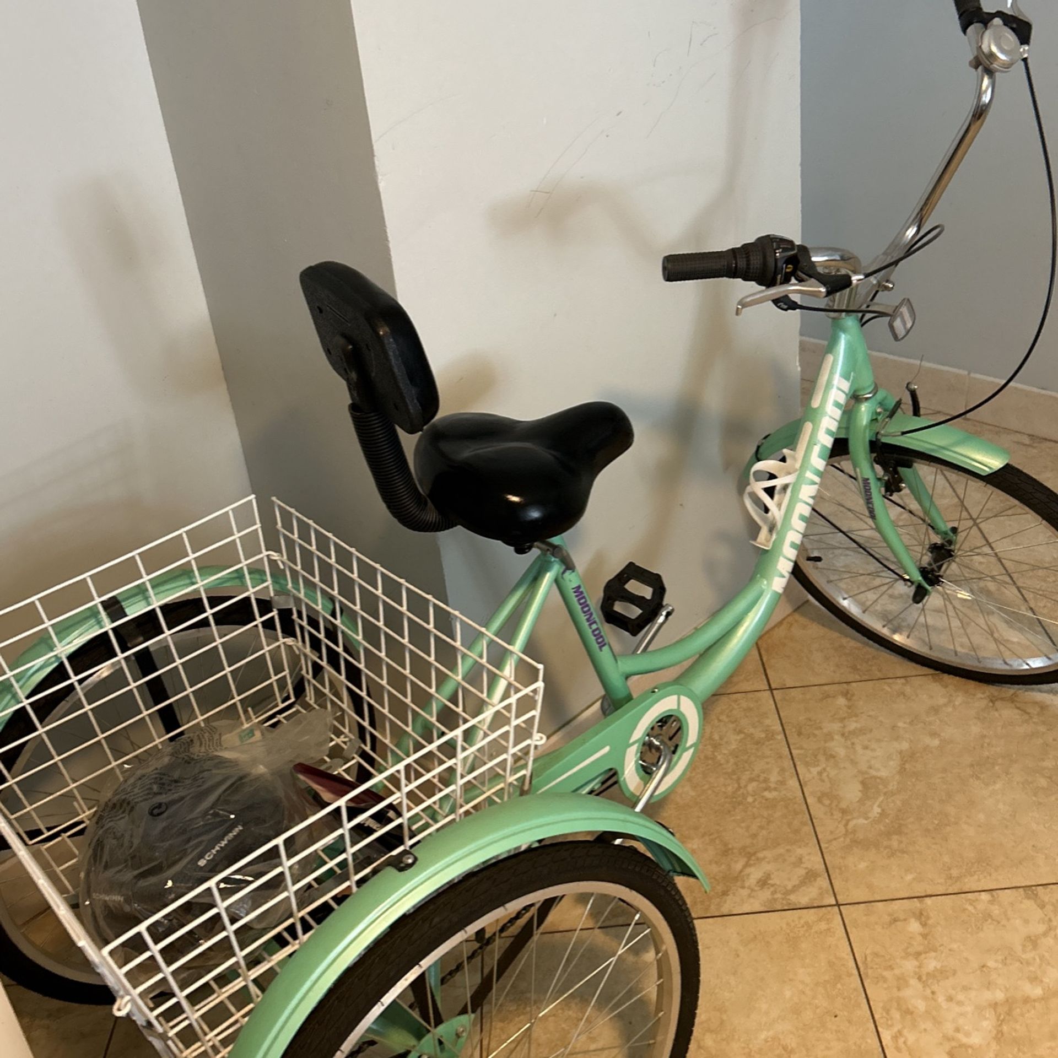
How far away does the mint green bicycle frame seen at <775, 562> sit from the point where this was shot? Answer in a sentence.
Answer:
The depth of the mint green bicycle frame seen at <775, 562> is 1.93 metres.
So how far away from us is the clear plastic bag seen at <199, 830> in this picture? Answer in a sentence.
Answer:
The depth of the clear plastic bag seen at <199, 830> is 1.54 metres.
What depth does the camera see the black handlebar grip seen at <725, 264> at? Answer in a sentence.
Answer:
Measured from the camera, the black handlebar grip seen at <725, 264> is 1.71 metres away.
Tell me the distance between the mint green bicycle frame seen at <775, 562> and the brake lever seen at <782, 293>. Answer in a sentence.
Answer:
Between the mint green bicycle frame seen at <775, 562> and the brake lever seen at <782, 293>, the distance is 0.36 metres.
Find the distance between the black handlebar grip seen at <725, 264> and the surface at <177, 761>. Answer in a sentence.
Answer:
Going straight from the black handlebar grip seen at <725, 264> to the surface at <177, 761> covers 0.81 metres.
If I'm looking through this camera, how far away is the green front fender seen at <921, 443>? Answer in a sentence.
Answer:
In this image, the depth of the green front fender seen at <921, 443> is roughly 2.03 metres.
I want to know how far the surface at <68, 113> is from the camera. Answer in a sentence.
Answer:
The camera is separated from the surface at <68, 113> by 1.81 metres.
